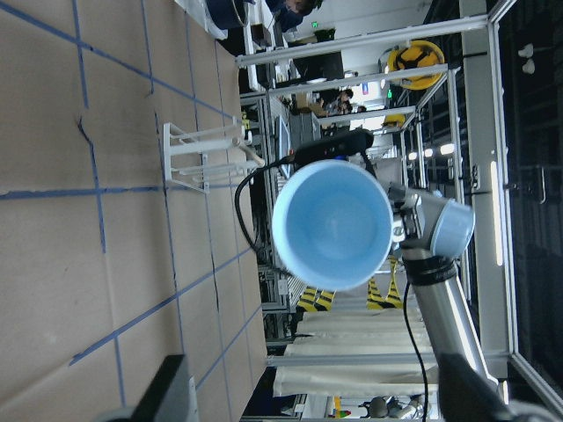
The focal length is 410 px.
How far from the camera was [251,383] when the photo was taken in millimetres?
1391

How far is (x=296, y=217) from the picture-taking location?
0.300 meters

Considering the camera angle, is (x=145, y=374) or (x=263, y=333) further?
(x=263, y=333)

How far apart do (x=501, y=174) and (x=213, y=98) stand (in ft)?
3.430

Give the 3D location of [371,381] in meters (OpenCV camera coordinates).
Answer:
(0.375, 0.745, 1.765)

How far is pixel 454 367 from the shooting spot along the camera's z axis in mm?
134

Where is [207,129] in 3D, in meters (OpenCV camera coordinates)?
(-0.228, -0.236, 1.187)

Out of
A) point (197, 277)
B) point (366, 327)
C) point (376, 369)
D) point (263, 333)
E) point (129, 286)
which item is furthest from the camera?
point (366, 327)

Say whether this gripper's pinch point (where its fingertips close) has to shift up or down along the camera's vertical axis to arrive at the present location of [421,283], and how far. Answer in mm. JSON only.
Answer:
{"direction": "down", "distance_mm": 58}

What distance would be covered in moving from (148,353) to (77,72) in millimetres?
515

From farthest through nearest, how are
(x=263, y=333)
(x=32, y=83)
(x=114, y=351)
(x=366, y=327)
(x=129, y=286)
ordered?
(x=366, y=327)
(x=263, y=333)
(x=129, y=286)
(x=114, y=351)
(x=32, y=83)

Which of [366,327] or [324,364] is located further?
[366,327]

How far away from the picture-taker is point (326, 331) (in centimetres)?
203.8

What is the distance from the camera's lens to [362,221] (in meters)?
0.313

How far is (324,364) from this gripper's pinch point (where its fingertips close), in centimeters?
165.3

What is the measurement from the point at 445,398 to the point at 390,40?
1.501 meters

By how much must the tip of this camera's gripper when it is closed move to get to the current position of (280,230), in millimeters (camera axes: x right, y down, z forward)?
(-15, -44, 128)

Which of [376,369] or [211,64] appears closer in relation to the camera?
[211,64]

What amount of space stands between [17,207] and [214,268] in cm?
67.8

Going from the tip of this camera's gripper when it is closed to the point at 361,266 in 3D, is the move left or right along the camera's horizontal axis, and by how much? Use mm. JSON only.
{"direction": "right", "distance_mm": 45}

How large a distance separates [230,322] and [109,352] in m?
0.597

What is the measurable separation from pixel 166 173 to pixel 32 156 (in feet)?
1.229

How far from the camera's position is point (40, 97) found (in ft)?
1.848

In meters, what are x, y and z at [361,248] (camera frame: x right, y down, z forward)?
(0.058, 0.029, 0.314)

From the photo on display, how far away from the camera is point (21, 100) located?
52.8 cm

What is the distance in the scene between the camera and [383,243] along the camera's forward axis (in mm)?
305

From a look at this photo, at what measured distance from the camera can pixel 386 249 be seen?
0.992 ft
